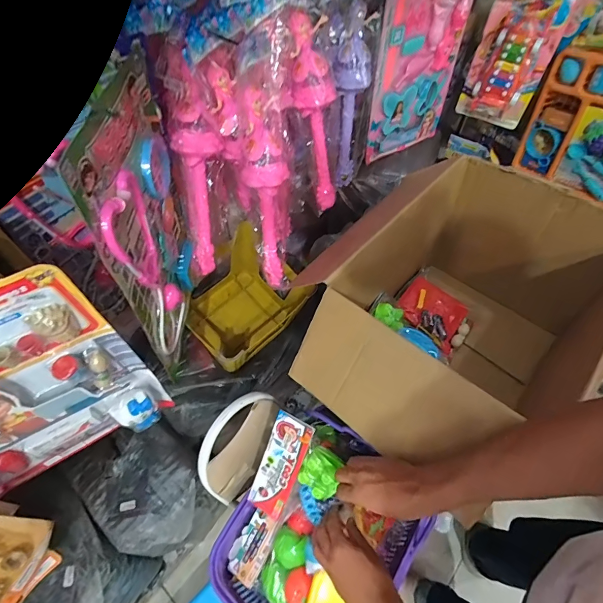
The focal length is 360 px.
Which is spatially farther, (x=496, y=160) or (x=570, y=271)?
(x=496, y=160)

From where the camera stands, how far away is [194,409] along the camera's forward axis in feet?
3.019

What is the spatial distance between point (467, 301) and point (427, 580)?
0.822 meters

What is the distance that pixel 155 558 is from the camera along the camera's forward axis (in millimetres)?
976

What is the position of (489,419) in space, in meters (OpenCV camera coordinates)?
(0.231, 0.145, 0.449)

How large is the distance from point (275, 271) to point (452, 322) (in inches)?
16.50

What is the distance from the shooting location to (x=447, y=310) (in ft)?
2.713

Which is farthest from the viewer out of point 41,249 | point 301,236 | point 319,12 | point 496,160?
point 301,236

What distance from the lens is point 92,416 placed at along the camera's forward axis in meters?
0.534

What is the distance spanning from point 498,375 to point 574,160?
0.544 m

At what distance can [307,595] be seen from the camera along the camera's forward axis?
0.579 m

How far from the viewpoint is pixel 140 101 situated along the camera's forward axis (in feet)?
1.612

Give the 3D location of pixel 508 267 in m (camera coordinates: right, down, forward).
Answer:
(0.470, -0.078, 0.830)

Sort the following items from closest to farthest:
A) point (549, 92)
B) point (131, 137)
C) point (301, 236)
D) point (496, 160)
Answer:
point (131, 137)
point (549, 92)
point (496, 160)
point (301, 236)

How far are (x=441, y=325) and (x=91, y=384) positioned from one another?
676 mm

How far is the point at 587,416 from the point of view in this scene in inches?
12.96

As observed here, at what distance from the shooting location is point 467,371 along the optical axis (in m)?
0.843

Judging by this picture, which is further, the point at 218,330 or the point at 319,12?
the point at 218,330

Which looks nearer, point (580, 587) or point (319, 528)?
point (580, 587)

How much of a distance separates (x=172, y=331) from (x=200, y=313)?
1.304 feet

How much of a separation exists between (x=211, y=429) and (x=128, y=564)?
462mm

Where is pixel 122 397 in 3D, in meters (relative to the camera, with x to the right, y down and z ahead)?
(-0.259, 0.138, 0.526)

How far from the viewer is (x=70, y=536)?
30.21 inches
